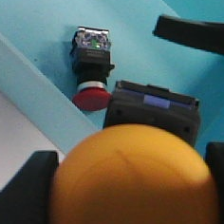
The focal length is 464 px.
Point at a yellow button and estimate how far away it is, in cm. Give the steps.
Location: (132, 222)
Edges: (50, 210), (217, 210)
Size in the image = 217 - 50 = 167 px
Actual size ~ 3.6 cm
Depth = focal length * actual size / size in the image = 464 * 3.6 / 167 = 10.0 cm
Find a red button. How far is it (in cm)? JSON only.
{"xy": [92, 77], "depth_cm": 44.8}
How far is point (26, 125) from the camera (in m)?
0.435
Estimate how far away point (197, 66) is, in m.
0.536
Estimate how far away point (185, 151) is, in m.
0.104
